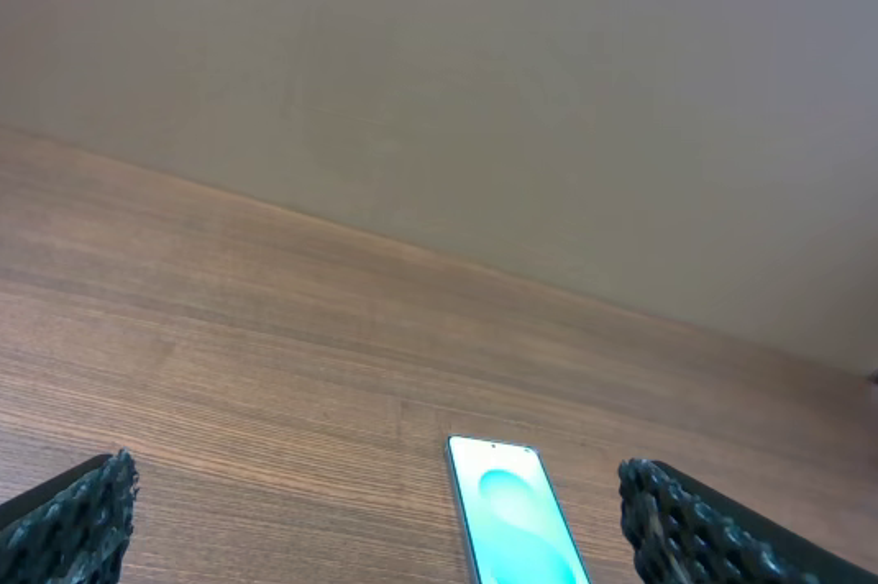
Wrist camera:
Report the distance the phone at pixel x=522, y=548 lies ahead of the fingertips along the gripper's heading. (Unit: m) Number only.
0.136

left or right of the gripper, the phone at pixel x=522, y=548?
right

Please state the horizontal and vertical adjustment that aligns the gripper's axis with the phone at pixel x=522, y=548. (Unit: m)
0.078 to the right, 0.189 down

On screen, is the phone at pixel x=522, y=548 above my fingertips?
no

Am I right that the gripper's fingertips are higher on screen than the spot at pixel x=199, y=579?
yes

